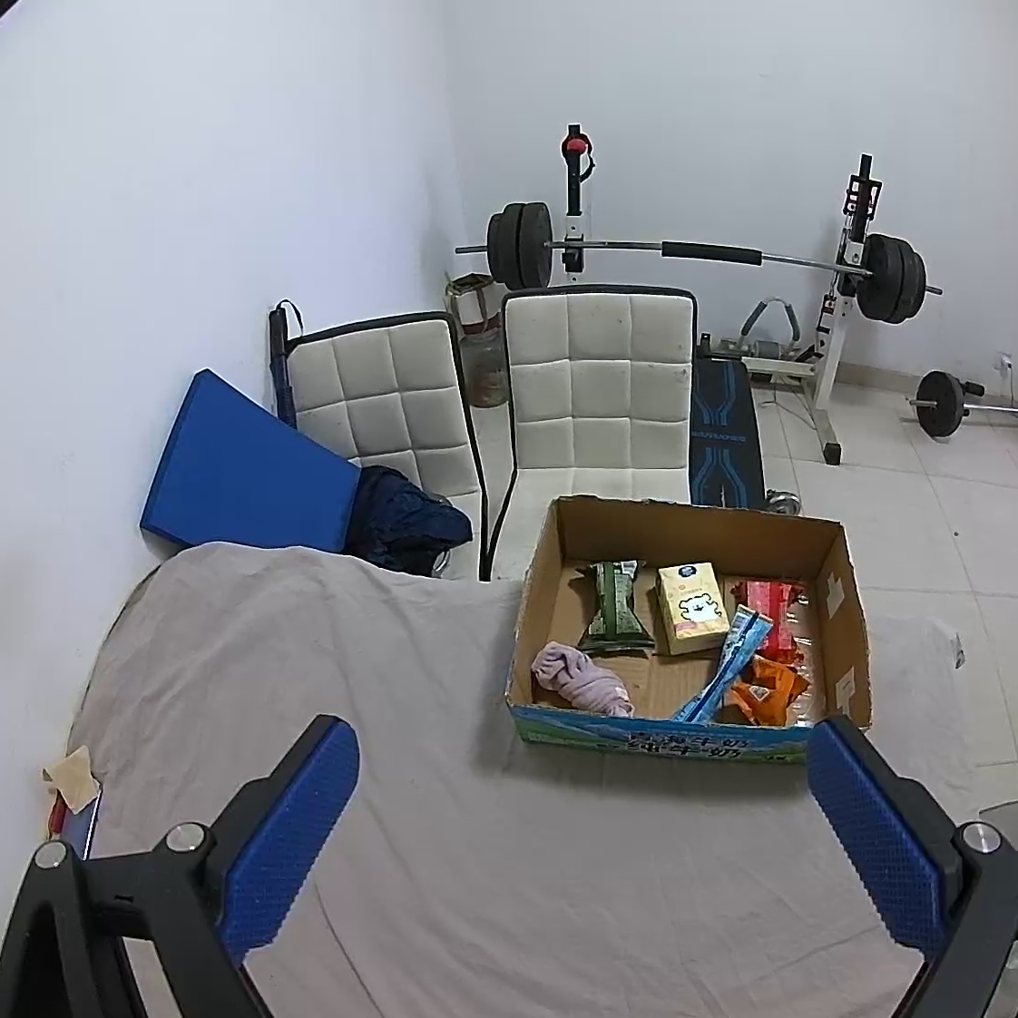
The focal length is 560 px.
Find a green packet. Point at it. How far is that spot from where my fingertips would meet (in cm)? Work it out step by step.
Where the fingertips would meet: at (580, 701), depth ≈ 13.1 cm
Green packet: at (618, 630), depth ≈ 58.2 cm
Ahead = object depth - fingertip depth = 58.2 - 13.1 = 45.1 cm
Right of the fingertips ≈ 3.9 cm
Down from the fingertips ≈ 4.2 cm
Distance = sqrt(ahead^2 + right^2 + down^2) = sqrt(45.1^2 + 3.9^2 + 4.2^2) = 45.5 cm
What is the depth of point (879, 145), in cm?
139.9
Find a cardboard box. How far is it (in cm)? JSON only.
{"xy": [748, 543], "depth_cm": 62.1}
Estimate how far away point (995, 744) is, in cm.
115.2
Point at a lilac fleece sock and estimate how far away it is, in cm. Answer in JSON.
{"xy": [557, 667], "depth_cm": 53.8}
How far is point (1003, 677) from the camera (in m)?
1.28
